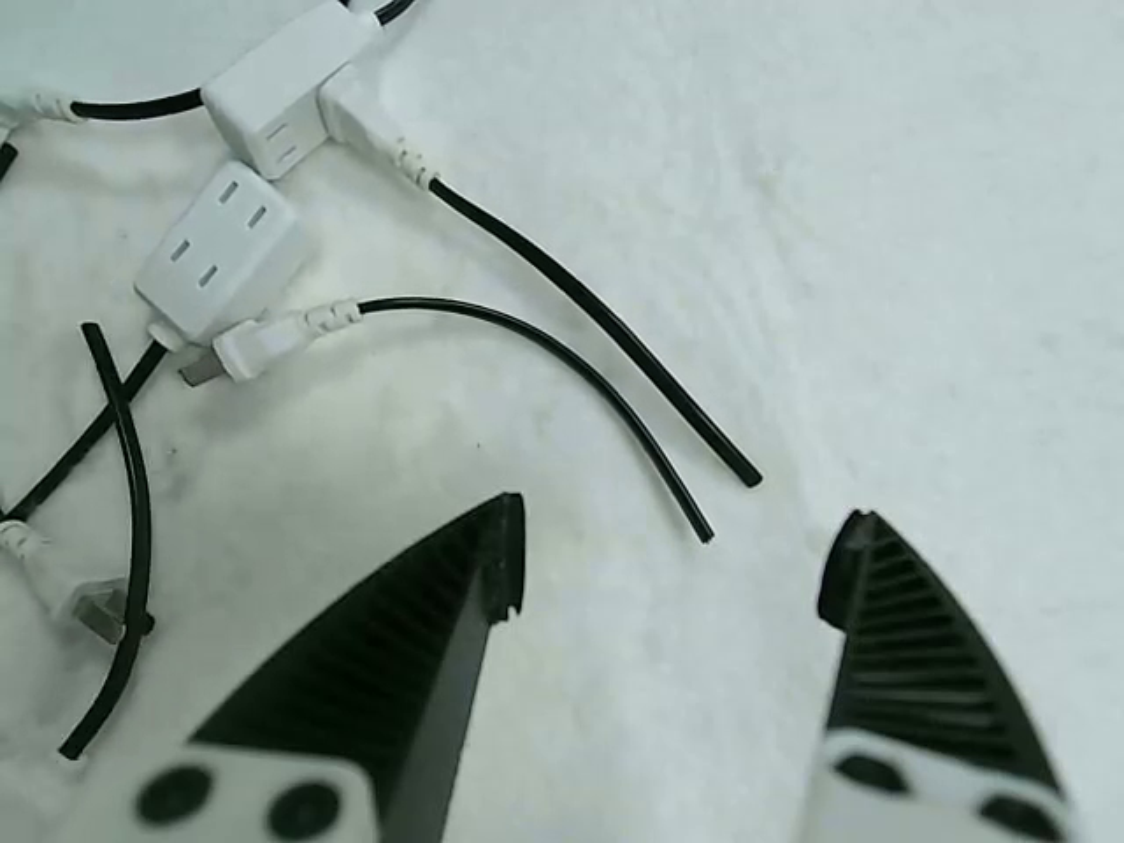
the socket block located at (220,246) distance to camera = 22.4 centimeters
